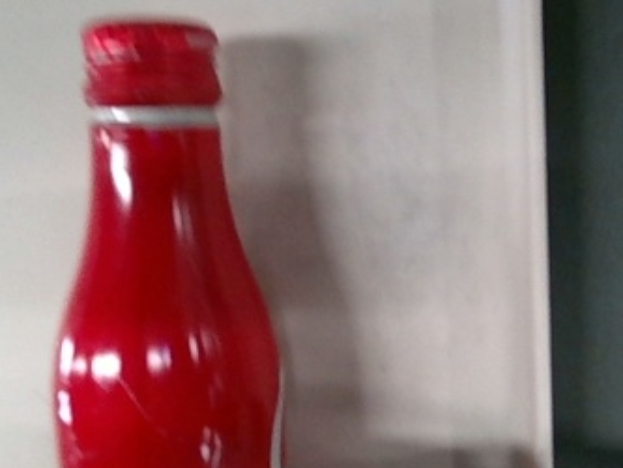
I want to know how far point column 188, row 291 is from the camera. 6.0 inches
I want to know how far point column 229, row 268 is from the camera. 6.3 inches
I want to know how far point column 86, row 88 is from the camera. 6.3 inches
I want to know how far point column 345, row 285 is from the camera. 7.2 inches
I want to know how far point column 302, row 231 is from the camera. 7.3 inches
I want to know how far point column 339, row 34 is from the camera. 7.0 inches
